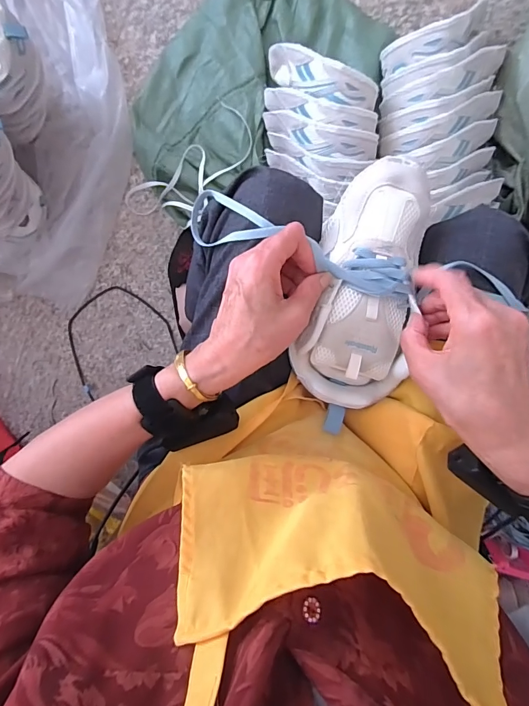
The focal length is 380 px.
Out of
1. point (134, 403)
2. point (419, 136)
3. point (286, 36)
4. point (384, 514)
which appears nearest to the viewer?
point (384, 514)

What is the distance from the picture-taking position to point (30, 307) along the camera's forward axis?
2.703 feet

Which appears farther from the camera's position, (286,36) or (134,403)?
(286,36)

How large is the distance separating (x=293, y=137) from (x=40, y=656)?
2.439 ft

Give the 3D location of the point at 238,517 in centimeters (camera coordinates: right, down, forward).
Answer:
(-1.8, 11.7, 27.2)

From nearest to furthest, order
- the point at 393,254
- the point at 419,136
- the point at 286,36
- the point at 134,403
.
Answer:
the point at 134,403 → the point at 393,254 → the point at 419,136 → the point at 286,36

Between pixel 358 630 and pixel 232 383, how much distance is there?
0.580 feet

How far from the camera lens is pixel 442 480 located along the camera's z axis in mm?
355

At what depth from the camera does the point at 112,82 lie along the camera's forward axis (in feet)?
2.423

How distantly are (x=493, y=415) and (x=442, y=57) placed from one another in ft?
2.102

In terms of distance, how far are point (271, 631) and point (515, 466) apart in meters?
0.190

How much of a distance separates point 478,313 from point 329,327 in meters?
0.119

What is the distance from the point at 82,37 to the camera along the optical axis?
0.745 metres

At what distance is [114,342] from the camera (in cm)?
83.0

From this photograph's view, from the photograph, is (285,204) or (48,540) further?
(285,204)

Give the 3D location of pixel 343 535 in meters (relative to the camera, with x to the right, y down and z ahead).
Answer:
(0.047, 0.108, 0.226)

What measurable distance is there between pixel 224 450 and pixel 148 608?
0.538ft

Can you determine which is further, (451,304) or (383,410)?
(383,410)

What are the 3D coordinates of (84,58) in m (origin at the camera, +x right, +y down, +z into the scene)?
(-0.353, -0.575, 0.749)

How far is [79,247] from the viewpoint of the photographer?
2.617ft

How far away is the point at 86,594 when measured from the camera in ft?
0.745

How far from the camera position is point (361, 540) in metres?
0.216

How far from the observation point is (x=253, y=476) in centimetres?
30.1
